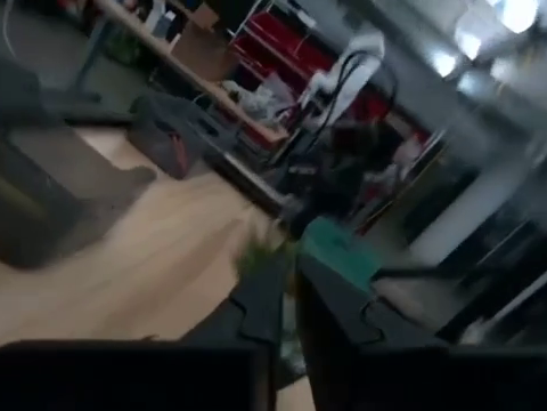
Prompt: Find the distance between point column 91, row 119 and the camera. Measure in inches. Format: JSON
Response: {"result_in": 19.6}

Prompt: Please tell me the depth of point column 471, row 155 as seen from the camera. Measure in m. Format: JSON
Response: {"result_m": 3.813}

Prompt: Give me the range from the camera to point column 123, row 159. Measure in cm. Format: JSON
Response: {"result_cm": 48.3}

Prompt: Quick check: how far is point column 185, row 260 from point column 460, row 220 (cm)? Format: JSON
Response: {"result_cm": 400.0}

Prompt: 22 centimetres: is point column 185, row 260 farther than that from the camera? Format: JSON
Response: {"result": true}

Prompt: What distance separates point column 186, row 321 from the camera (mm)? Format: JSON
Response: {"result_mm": 339}

